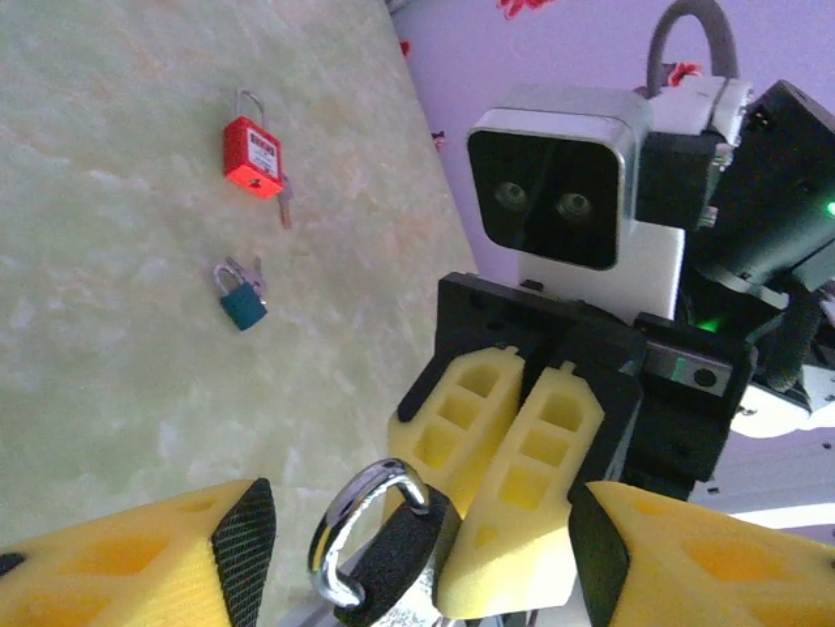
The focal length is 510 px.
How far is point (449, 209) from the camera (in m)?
0.761
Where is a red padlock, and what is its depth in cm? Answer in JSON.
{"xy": [251, 149], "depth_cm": 35.9}
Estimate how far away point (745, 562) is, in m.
0.067
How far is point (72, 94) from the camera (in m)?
0.274
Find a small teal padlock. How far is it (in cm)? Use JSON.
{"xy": [242, 301], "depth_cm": 32.0}
